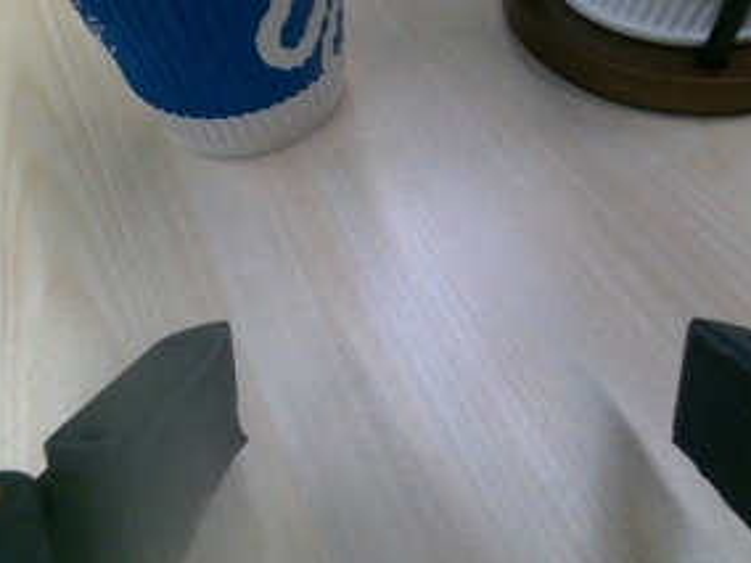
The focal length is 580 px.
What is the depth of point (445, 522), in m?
0.111
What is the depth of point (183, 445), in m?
0.075
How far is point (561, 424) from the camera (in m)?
0.118
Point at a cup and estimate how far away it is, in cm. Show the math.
Location: (231, 62)
Edge pixels: (125, 77), (342, 77)
Size in pixels = 342 - 125 = 217 px
Actual size: about 5.4 cm
Depth = focal length * actual size / size in pixels = 580 * 5.4 / 217 = 14.4 cm
